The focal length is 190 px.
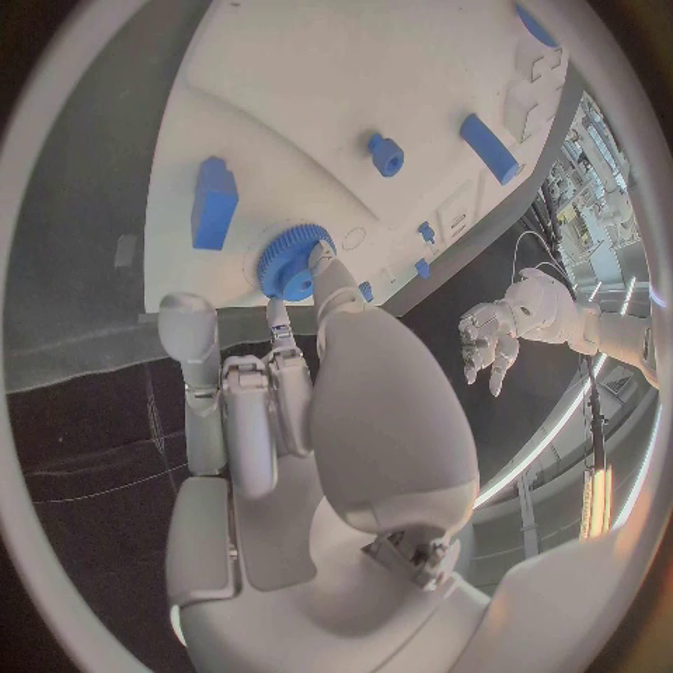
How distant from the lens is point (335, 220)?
0.406 feet

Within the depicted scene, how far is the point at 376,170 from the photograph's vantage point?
0.085 metres

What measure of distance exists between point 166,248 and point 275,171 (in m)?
0.064

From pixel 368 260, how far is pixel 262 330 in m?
0.137

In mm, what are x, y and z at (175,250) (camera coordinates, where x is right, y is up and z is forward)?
(-82, 36, 76)

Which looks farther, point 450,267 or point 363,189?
point 450,267

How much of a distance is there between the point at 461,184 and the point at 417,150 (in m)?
0.117

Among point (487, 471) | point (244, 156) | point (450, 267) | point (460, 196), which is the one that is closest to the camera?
point (244, 156)

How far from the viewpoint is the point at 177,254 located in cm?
7.8

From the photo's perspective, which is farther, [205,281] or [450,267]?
[450,267]

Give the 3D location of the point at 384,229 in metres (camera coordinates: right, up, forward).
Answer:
(0.051, 0.080, 0.162)

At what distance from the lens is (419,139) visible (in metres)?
0.075

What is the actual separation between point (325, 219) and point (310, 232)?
15 millimetres

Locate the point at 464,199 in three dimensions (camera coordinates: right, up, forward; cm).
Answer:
(15.4, 12.5, 16.3)

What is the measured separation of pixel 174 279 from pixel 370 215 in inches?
5.63

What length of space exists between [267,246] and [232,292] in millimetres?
42

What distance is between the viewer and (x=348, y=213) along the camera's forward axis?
0.405ft

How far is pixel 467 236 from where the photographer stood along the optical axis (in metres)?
0.299

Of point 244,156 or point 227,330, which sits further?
point 227,330

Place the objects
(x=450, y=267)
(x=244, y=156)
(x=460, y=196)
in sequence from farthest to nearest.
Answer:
(x=450, y=267) > (x=460, y=196) > (x=244, y=156)

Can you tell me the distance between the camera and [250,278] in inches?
5.03

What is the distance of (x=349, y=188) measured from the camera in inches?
3.52

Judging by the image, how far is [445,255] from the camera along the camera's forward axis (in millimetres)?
337
